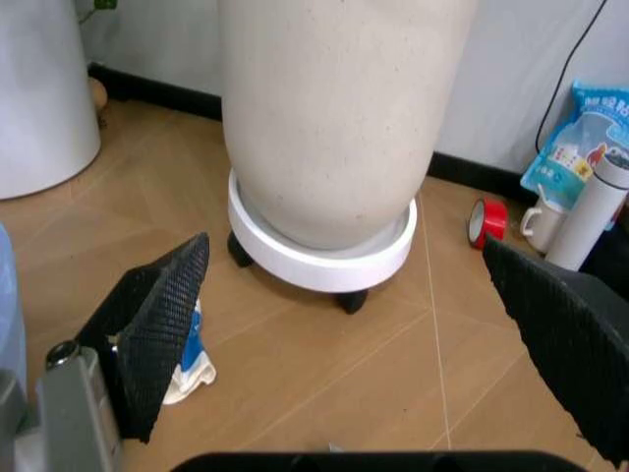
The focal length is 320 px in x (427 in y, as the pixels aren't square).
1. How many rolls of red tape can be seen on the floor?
One
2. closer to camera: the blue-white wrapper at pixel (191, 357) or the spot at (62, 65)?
The nearer one is the blue-white wrapper at pixel (191, 357).
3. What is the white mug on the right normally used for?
It is normally used for drinking beverages such as coffee or tea.
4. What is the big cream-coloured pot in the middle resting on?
The pot is resting on a round white stand with black wheels.
